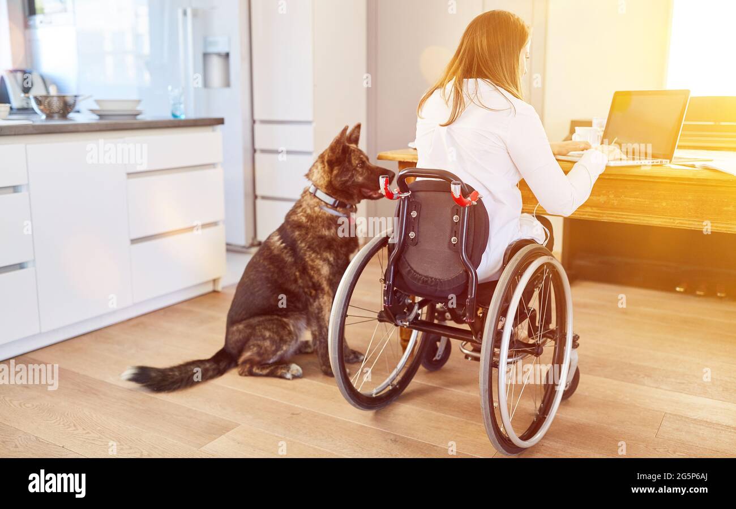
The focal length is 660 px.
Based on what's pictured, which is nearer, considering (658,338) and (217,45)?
(658,338)

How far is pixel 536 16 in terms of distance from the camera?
419 cm

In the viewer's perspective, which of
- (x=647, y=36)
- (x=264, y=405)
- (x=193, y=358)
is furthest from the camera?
(x=647, y=36)

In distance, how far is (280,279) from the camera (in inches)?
99.7

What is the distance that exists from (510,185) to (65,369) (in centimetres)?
188

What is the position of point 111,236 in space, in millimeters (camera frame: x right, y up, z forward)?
(-1174, 82, 3029)

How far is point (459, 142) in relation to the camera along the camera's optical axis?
1831 millimetres

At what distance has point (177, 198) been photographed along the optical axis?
336cm

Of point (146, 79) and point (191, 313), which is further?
point (146, 79)

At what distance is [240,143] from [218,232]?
106 cm

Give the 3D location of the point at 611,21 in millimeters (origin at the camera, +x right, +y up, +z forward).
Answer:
(1480, 1418, 4023)

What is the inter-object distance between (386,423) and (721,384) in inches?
51.8

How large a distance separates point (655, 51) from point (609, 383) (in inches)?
92.6

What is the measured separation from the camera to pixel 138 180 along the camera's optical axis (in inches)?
123

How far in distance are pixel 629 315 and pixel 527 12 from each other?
6.75ft

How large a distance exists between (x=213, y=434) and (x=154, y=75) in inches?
131

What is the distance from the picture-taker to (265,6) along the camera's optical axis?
4336mm

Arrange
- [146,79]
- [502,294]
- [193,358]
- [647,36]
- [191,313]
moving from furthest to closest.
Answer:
[146,79]
[647,36]
[191,313]
[193,358]
[502,294]

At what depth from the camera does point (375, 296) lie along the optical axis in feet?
11.7

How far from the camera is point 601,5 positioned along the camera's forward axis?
4039 millimetres

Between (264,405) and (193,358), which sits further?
(193,358)

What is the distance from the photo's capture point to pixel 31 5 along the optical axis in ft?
15.2

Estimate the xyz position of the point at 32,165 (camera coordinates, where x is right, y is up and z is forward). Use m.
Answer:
(-1.35, 0.36, 2.67)
